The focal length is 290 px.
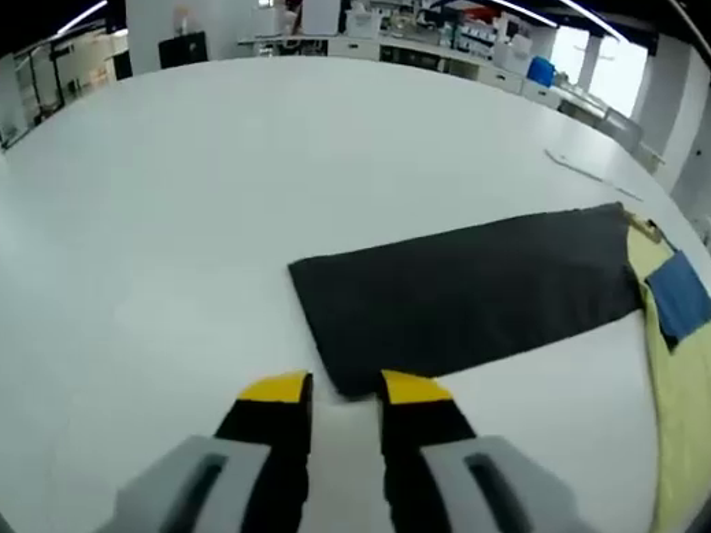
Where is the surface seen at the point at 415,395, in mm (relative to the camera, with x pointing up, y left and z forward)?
(-46, -22, 95)

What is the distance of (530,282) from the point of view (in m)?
0.189

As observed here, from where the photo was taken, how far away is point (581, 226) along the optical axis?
0.255 meters

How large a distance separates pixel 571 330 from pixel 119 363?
0.297 metres

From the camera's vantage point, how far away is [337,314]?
16.3 centimetres

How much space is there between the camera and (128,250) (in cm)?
17.4

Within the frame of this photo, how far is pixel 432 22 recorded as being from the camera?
4094 mm

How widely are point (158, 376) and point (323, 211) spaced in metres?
0.165

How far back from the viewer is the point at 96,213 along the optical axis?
197 mm

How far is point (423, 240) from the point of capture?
0.693ft

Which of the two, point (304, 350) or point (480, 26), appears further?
point (480, 26)

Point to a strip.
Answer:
[593,177]

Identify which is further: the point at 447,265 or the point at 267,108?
the point at 267,108

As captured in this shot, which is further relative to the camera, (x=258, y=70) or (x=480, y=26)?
(x=480, y=26)

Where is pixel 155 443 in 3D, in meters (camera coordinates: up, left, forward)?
(-0.089, 0.096, 0.097)

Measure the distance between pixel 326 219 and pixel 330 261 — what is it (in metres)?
0.043

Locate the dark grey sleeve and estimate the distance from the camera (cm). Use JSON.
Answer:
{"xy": [465, 295], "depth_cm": 17.9}

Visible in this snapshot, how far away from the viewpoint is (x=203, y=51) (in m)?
1.557

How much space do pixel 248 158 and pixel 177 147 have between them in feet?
0.378
